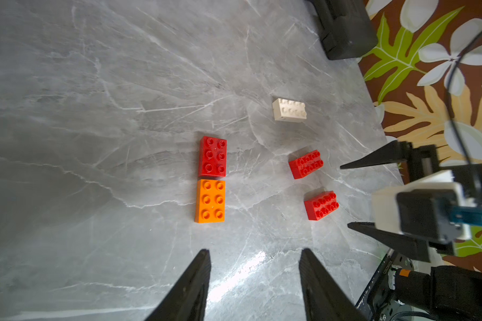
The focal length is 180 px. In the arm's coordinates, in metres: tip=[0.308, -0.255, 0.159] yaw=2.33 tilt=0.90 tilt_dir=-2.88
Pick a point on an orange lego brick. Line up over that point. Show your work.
Orange lego brick: at (210, 211)
Going straight down, the gripper lands at: (190, 236)
Offset right in the picture ≈ 0.016 m
Offset up in the picture ≈ 0.027 m
Picture right, in the arm's axes = (cos(yaw), sin(yaw)) = (cos(2.33), sin(2.33)) = (-0.688, 0.725)
Picture up, in the arm's axes = (-sin(yaw), cos(yaw)) = (-0.725, -0.688)
Move = offset right × picture right + offset up × picture up = 0.016 × (-0.688, 0.725) + 0.027 × (-0.725, -0.688) = (-0.031, -0.007) m
Goal = tip + move = (0.308, -0.255) + (-0.031, -0.007) = (0.277, -0.262) m
Length of the move = √((-0.031)² + (-0.007)²) = 0.032 m
Lined up before the move (within 0.02 m)? 0.032 ≥ 0.02, so no
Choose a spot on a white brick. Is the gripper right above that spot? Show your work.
White brick: at (288, 109)
Going straight down, the gripper lands at: (190, 236)
Offset right in the picture ≈ 0.147 m
Offset up in the picture ≈ 0.194 m
Picture right, in the arm's axes = (cos(yaw), sin(yaw)) = (cos(2.33), sin(2.33)) = (-0.688, 0.725)
Picture up, in the arm's axes = (-sin(yaw), cos(yaw)) = (-0.725, -0.688)
Move = offset right × picture right + offset up × picture up = 0.147 × (-0.688, 0.725) + 0.194 × (-0.725, -0.688) = (-0.242, -0.027) m
Goal = tip + move = (0.308, -0.255) + (-0.242, -0.027) = (0.066, -0.282) m
Length of the move = √((-0.242)² + (-0.027)²) = 0.244 m
Lined up (within 0.02 m)? 0.244 ≥ 0.02, so no
